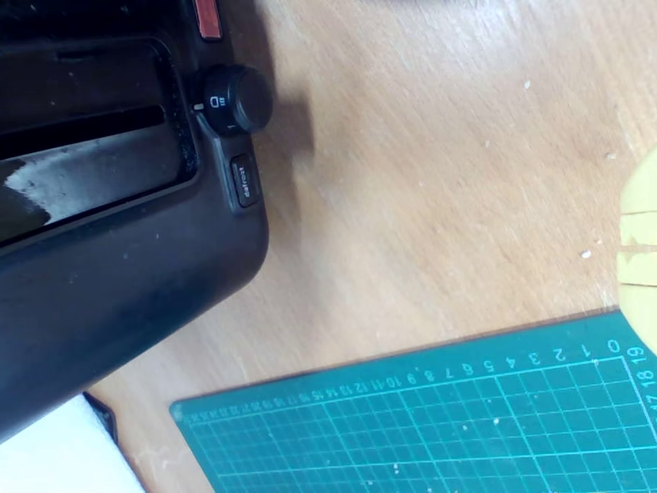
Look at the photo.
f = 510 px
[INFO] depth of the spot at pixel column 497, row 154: 265 mm
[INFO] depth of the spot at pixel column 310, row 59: 303 mm
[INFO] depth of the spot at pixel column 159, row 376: 495 mm
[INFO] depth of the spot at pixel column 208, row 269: 275 mm
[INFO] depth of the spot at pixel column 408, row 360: 337 mm
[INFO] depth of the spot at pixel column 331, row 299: 356 mm
